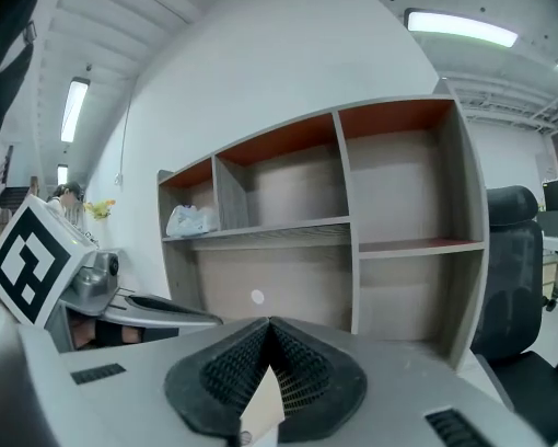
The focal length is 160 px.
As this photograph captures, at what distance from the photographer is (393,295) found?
35.4 centimetres

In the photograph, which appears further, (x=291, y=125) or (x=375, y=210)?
(x=375, y=210)

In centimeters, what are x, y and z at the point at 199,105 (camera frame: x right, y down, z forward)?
(-35.4, -54.8, 63.3)

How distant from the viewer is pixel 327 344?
0.203 feet

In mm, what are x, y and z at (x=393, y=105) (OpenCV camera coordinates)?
(222, -232, 254)

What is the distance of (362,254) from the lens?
0.892 ft

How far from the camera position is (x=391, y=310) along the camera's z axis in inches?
13.93

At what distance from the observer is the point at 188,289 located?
59.1 cm

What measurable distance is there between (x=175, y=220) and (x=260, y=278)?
32.1 cm

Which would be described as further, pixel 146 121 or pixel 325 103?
pixel 146 121

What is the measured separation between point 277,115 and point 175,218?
44.6cm

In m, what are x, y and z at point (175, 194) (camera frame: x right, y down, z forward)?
(-0.415, -0.123, 0.597)

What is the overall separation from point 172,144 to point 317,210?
79.6 cm

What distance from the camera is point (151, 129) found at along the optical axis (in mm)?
830

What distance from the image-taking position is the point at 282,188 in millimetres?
479

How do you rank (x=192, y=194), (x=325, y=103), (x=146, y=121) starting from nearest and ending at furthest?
(x=325, y=103), (x=192, y=194), (x=146, y=121)

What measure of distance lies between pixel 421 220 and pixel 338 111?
12.28 inches

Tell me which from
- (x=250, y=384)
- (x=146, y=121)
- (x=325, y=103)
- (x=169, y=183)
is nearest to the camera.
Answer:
(x=250, y=384)

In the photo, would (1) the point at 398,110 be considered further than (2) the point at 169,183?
No

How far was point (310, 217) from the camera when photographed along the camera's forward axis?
1.466 ft

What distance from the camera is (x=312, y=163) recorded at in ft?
1.451

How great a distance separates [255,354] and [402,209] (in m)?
0.430

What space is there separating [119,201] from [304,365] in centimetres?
173.3
